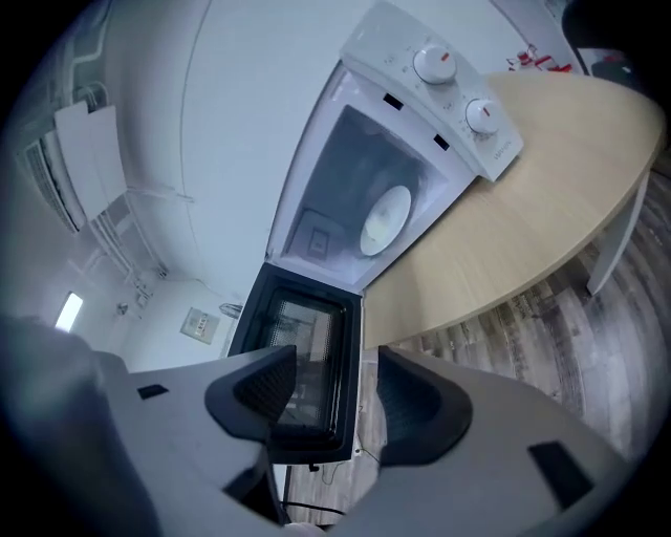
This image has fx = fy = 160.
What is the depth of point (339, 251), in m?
0.447
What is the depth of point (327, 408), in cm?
21.8
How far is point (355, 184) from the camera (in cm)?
42.5
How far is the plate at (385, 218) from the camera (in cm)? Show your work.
Actual span ~ 15.0 cm
Edge pixels: (368, 255), (403, 185)
Span in pixels = sqrt((403 - 368)**2 + (255 - 185)**2) = 78 px
Depth = focal length * actual span / span in pixels = 160 * 15.0 / 78 = 30.8 cm
